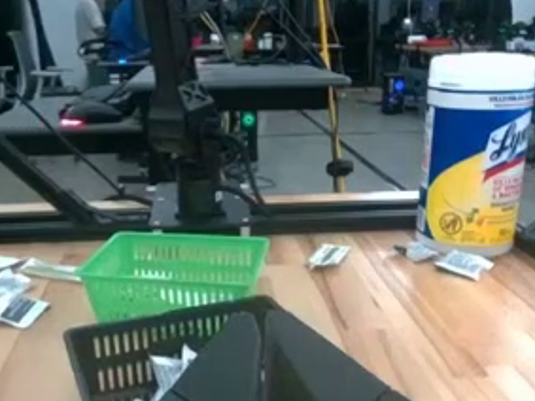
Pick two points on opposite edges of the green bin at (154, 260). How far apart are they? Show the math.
Physical span ~ 16.8 cm
Edges: (83, 281), (265, 255)
Apparent span = sqrt((265 - 83)**2 + (281 - 255)**2) = 184 px
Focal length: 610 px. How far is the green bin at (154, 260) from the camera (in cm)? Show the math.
Depth = focal length * physical span / apparent span = 610 * 16.8 / 184 = 55.7 cm
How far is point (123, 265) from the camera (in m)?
0.60
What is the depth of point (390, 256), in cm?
68.5
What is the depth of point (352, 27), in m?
4.44
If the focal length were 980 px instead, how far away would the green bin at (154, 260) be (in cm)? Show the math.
Depth = focal length * physical span / apparent span = 980 * 16.8 / 184 = 89.5 cm
